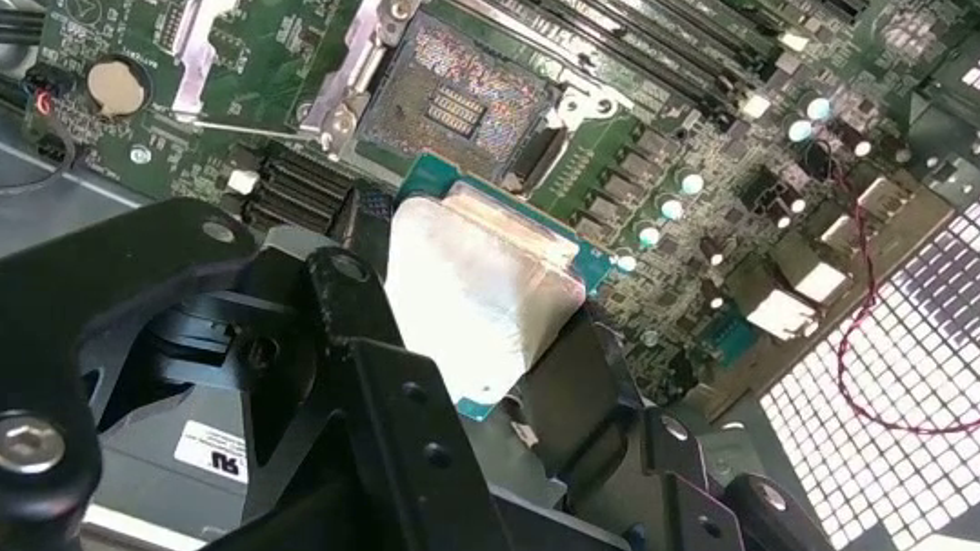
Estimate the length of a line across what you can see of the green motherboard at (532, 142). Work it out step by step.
Physical span ≈ 31.3 cm
Edges: (79, 142), (906, 142)
Span in pixels = 906 − 79 = 827 px
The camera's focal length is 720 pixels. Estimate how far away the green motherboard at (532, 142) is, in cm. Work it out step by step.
Distance from the camera = focal length × physical span / span in pixels = 720 × 31.3 / 827 = 27.3 cm
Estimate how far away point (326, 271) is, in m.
0.107
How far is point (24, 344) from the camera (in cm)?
6.9
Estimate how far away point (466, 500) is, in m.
0.074
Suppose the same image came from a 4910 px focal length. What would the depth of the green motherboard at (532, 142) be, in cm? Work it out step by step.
Distance from the camera = focal length × physical span / span in pixels = 4910 × 31.3 / 827 = 185.8 cm
